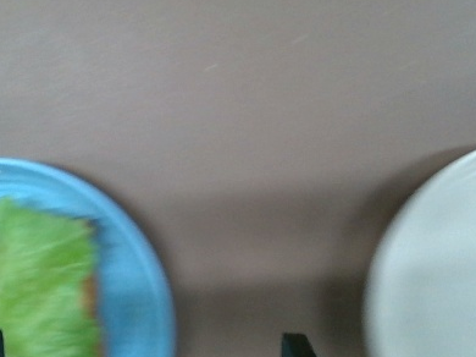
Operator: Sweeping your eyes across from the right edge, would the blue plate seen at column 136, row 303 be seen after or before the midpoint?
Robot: after
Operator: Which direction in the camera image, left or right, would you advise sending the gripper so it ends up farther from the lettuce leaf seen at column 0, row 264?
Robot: right
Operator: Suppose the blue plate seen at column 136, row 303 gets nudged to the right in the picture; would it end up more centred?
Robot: yes
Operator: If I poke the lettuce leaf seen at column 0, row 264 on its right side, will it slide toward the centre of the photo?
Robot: no
